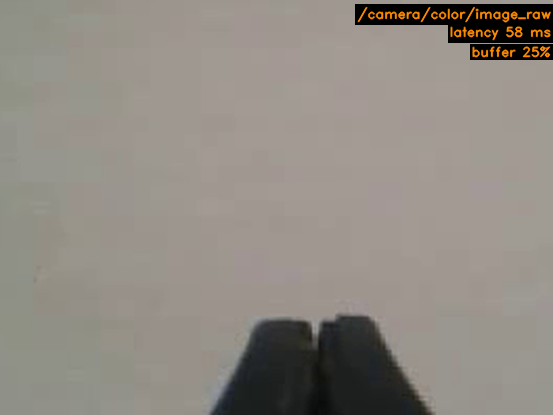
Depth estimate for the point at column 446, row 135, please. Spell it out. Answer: eighteen inches
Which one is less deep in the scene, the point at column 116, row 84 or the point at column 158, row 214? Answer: the point at column 158, row 214
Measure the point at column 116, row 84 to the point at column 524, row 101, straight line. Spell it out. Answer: eight inches
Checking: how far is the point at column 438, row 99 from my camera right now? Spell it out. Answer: nineteen inches
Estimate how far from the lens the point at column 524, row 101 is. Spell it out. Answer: nineteen inches
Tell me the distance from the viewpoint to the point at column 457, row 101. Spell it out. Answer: nineteen inches
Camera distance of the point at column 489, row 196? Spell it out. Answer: seventeen inches
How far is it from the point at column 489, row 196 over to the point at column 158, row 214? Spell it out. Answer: five inches
